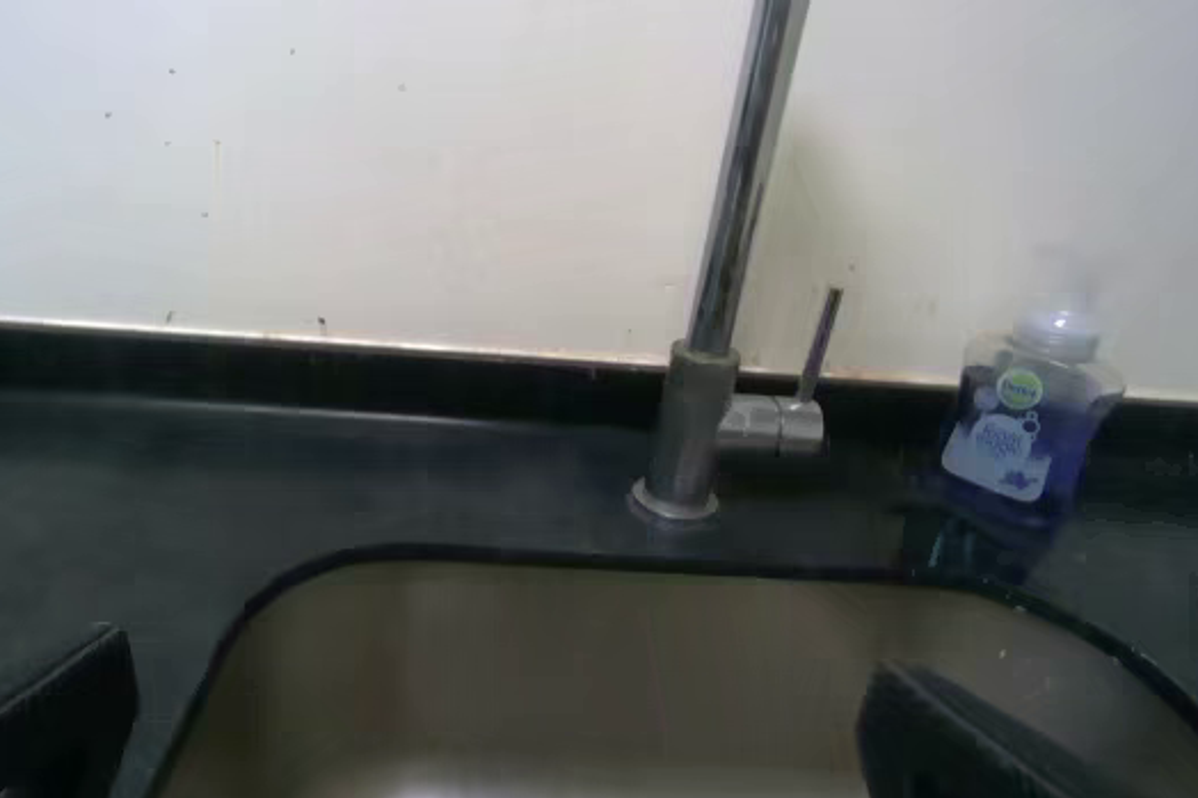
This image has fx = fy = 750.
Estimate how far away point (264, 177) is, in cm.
44.3
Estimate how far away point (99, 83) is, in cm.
41.8
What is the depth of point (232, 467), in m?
0.431
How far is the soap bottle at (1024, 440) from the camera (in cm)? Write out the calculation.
Physical size: about 12.6 cm
Edges: (1003, 521), (1061, 309)
Size in the image = sqrt((1061 - 1003)^2 + (521 - 309)^2) = 220 px
Distance from the camera = focal length * physical size / size in the image = 750 * 12.6 / 220 = 43.0 cm
